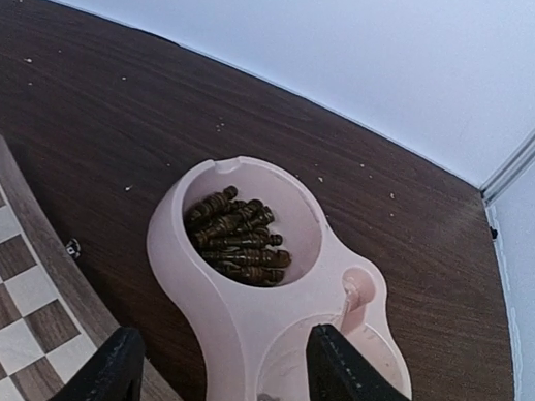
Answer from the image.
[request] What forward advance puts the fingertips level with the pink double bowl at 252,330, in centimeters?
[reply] The pink double bowl at 252,330 is 8.6 cm ahead.
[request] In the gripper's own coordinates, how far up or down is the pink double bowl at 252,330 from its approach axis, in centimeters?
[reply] It's 10.3 cm down.
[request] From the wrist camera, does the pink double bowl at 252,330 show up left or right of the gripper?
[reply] I'm going with right.
